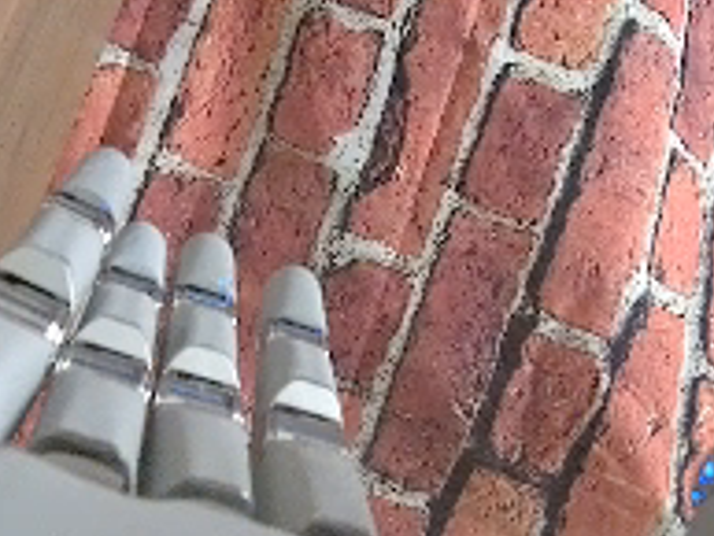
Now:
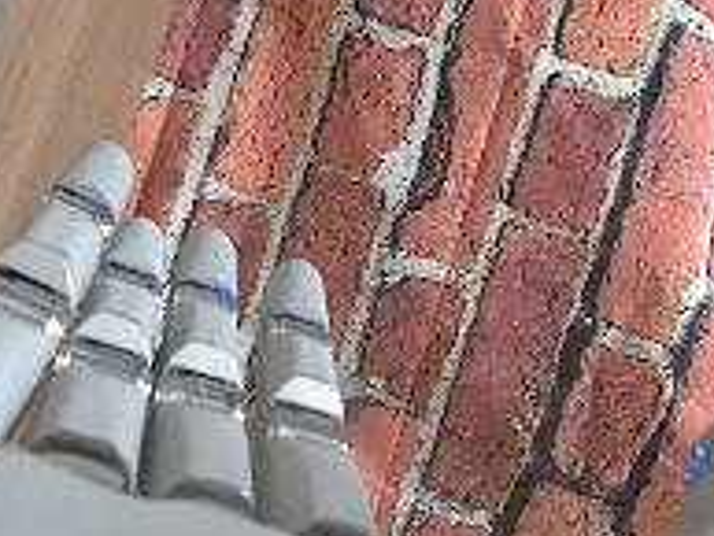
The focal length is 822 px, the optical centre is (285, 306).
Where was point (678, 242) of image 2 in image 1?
[622, 237]
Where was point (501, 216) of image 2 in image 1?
[450, 203]
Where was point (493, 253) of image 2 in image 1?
[441, 239]
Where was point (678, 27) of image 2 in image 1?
[632, 25]
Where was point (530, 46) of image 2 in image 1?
[487, 35]
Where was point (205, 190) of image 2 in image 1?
[158, 162]
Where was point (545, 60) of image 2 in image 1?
[501, 50]
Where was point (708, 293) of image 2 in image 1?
[647, 289]
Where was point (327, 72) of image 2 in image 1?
[284, 50]
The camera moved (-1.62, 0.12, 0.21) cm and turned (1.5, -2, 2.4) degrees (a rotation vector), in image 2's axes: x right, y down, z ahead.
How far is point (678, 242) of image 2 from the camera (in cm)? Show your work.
In image 1: (622, 237)
Lens distortion: small
With the camera's turn undone = (622, 237) rotated by (-1.5, 2, -2.4) degrees = (652, 243)
Parallax in x = 652 - 678 = -26 px
Pixels from centre = 652 - 285 = 367 px
Depth = (focal length * move right - pixels from centre * move ahead) / parallax = (822 * (-1.62) - 367 * 0.21) / (-26) = (-1331.64 - 77.07) / (-26) = -1408.71 / (-26) = 54.2 cm
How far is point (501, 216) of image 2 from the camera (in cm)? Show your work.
In image 1: (450, 203)
Lens distortion: small, but non-square pixels can throw off triangulation
Depth ~ 55.3 cm
